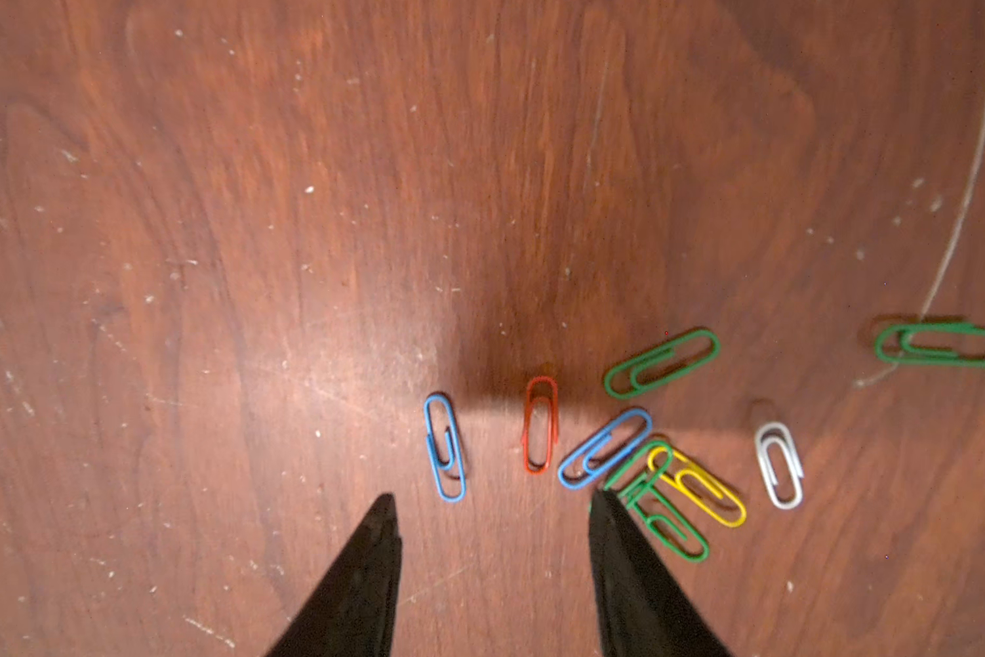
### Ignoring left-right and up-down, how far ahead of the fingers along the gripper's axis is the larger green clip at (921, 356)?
The forward distance from the fingertips along the gripper's axis to the larger green clip at (921, 356) is 0.021 metres.

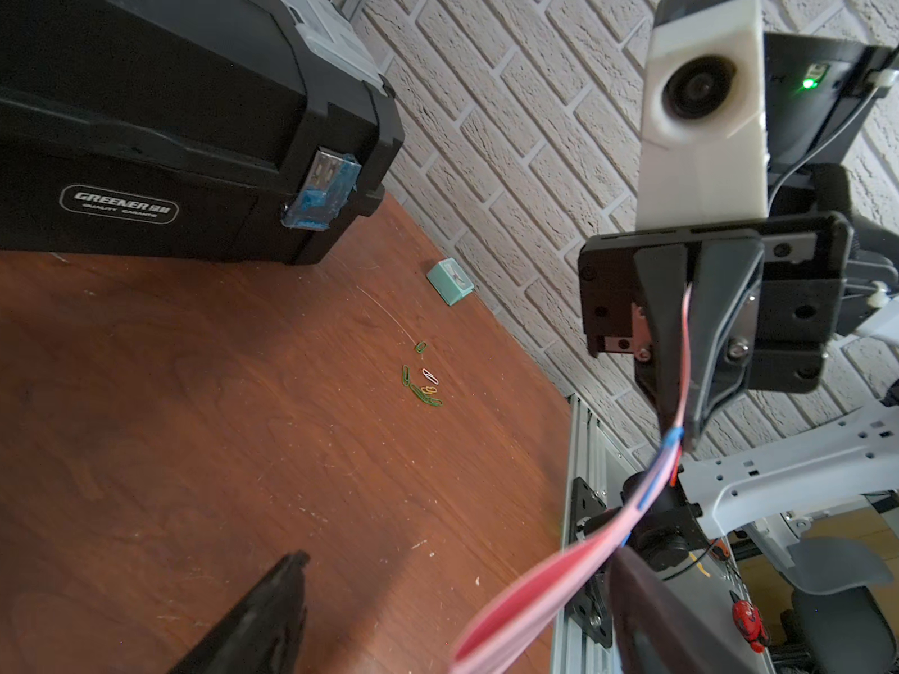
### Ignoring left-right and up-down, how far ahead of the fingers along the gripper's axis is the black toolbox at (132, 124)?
The forward distance from the fingertips along the gripper's axis to the black toolbox at (132, 124) is 0.178 metres.

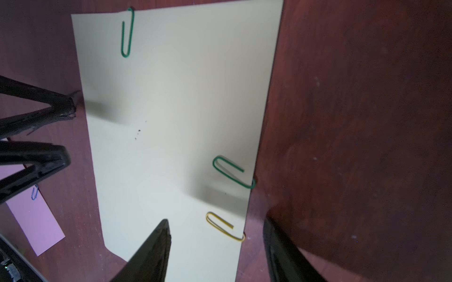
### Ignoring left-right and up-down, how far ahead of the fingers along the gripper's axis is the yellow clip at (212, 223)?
The forward distance from the fingertips along the gripper's axis to the yellow clip at (212, 223) is 0.013 metres.

